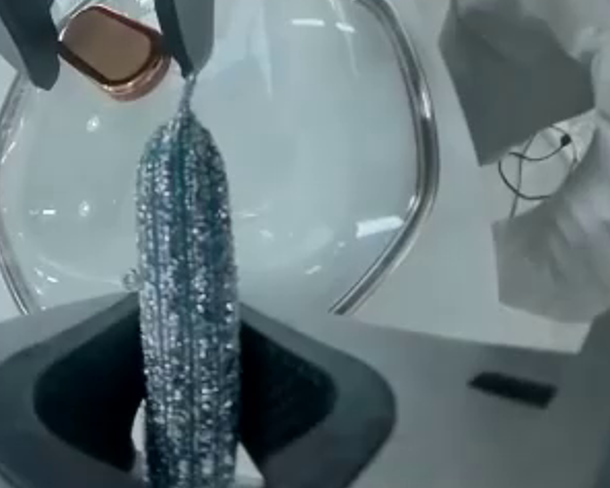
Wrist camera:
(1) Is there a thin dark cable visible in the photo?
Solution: Yes, a thin dark cable is visible on the right side.
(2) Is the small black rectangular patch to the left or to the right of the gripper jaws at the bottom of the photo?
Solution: To the right of the jaws
(3) Need depth of the spot at <188, 289> from the camera.
Solution: 2.7 inches
(4) Judging from the image, how far is the spot at <112, 50> from the spot at <334, 124>?
Solution: 5.0 inches
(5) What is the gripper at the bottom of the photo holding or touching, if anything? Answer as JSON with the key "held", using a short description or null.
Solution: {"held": "long sparkly silvery-blue object"}
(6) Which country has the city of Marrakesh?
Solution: Morocco
